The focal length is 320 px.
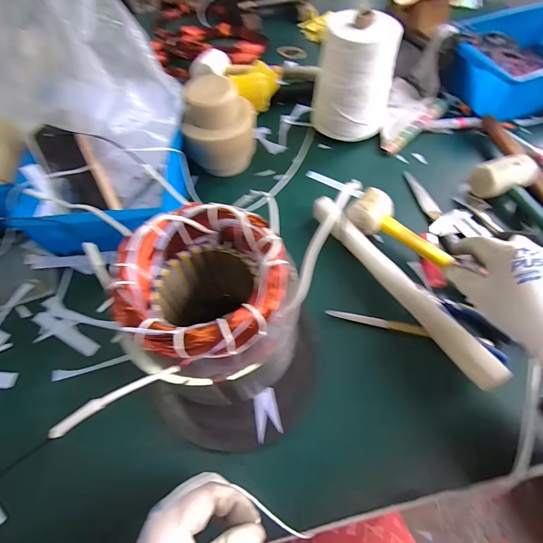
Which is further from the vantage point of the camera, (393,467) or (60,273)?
(60,273)

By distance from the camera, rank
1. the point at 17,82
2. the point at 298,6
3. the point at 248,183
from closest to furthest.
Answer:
the point at 17,82
the point at 248,183
the point at 298,6

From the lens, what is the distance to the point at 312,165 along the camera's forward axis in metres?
0.548

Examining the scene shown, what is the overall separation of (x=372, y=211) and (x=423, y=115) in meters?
0.275

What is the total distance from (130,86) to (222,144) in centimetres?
13.4

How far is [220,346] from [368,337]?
0.749 ft

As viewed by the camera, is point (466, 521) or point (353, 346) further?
point (466, 521)

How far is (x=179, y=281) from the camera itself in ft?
0.998

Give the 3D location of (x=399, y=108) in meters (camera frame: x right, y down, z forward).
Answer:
(0.233, -0.299, 0.591)

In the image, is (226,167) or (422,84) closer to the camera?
(226,167)

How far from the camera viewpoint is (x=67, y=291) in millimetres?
439

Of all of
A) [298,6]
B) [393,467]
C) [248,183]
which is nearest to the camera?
[393,467]

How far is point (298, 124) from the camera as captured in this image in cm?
60.0

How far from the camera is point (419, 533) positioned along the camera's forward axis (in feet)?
2.897

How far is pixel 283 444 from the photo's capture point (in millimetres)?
357

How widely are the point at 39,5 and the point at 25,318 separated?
0.353 metres

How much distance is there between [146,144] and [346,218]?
27.9 cm

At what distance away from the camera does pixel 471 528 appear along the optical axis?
0.900 meters

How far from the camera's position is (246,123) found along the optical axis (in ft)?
1.619

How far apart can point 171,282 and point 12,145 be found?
15.59 inches

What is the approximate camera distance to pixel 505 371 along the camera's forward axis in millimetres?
319

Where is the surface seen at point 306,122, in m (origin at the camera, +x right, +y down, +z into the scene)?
(0.065, -0.281, 0.609)

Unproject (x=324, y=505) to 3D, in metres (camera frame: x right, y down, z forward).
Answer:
(0.054, 0.240, 0.331)
